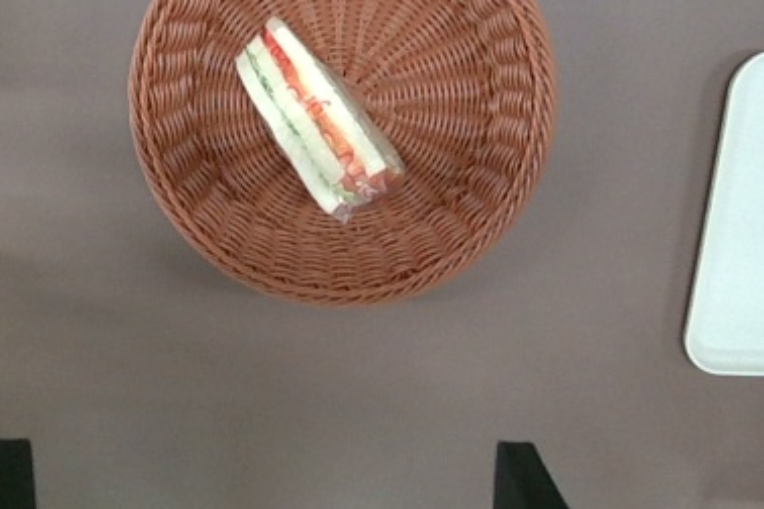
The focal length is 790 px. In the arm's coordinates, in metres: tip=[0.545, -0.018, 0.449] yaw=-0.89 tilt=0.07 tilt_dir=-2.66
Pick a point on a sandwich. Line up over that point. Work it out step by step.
Sandwich: pixel (318, 118)
Spot straight below the gripper: (313, 160)
Gap right in the image ≈ 0.002 m
Gap up in the image ≈ 0.024 m
Image right, in the arm's axes = (cos(yaw), sin(yaw)) = (cos(-0.89), sin(-0.89)) = (0.629, -0.777)
Image up, in the arm's axes = (-sin(yaw), cos(yaw)) = (0.777, 0.629)
Move = gap right × image right + gap up × image up = 0.002 × (0.629, -0.777) + 0.024 × (0.777, 0.629) = (0.020, 0.014) m
New position = tip + move = (0.545, -0.018) + (0.020, 0.014) = (0.565, -0.004) m
Distance to move = √(0.020² + 0.014²) = 0.024 m
Lined up before moving (within 0.02 m)? 0.024 ≥ 0.02, so no
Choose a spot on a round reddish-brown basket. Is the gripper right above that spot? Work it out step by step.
Round reddish-brown basket: pixel (203, 154)
Spot straight below the gripper: (313, 160)
Gap right in the image ≈ -0.086 m
Gap up in the image ≈ -0.014 m
Image right, in the arm's axes = (cos(yaw), sin(yaw)) = (cos(-0.89), sin(-0.89)) = (0.629, -0.777)
Image up, in the arm's axes = (-sin(yaw), cos(yaw)) = (0.777, 0.629)
Move = gap right × image right + gap up × image up = -0.086 × (0.629, -0.777) + (-0.014) × (0.777, 0.629) = (-0.065, 0.058) m
New position = tip + move = (0.545, -0.018) + (-0.065, 0.058) = (0.480, 0.040) m
Distance to move = √((-0.065)² + 0.058²) = 0.087 m
Lined up (within 0.02 m)? 0.087 ≥ 0.02, so no
